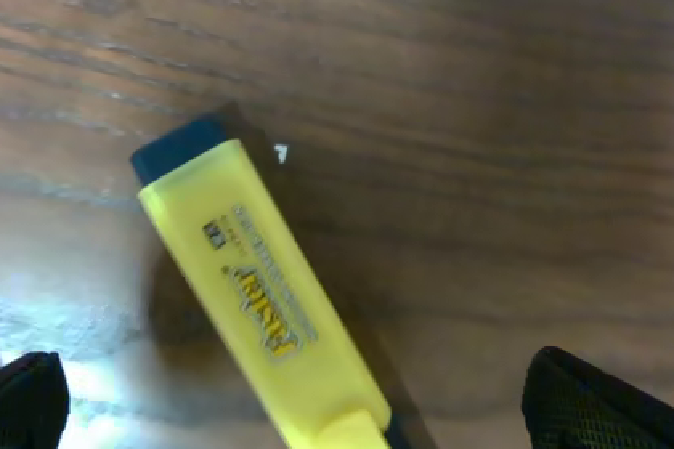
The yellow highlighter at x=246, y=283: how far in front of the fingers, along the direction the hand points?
Roughly 26 millimeters.

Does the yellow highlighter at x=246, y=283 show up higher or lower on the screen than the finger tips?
Higher.

